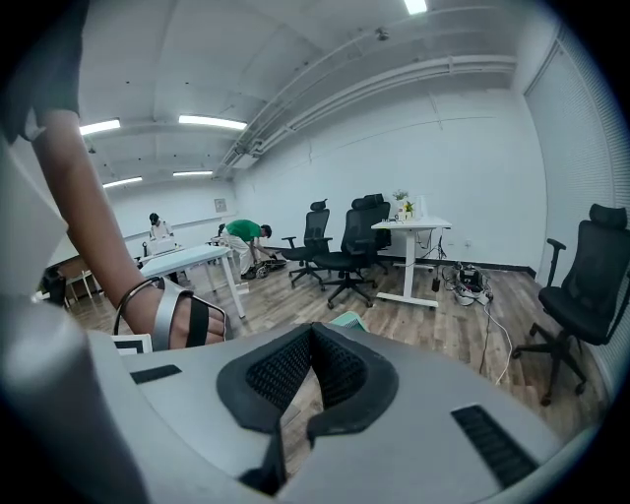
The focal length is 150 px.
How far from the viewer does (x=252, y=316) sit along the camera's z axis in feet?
4.64

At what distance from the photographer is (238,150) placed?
3.26 metres

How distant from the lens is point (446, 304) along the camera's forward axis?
1074 mm

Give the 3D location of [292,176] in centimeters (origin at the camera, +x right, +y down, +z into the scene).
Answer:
(-48.7, -176.7, 339.0)

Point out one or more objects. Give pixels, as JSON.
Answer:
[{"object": "dustpan", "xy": [347, 320]}]

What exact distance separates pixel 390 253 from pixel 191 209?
616.2 cm

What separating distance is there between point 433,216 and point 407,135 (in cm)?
128.1

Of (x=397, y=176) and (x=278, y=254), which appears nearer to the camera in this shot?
(x=397, y=176)

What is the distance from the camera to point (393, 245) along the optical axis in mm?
2303

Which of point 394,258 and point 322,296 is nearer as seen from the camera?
point 322,296

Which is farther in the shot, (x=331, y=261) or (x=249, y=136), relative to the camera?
(x=249, y=136)

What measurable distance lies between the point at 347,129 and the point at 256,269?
3128 millimetres

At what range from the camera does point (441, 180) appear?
1.58 m

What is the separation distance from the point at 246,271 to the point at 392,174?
9.816 feet

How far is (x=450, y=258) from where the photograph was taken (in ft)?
5.70

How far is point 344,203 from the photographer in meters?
2.73

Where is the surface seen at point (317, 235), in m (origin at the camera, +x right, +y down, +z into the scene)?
(0.066, -0.199, 2.154)

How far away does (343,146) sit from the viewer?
2414 millimetres
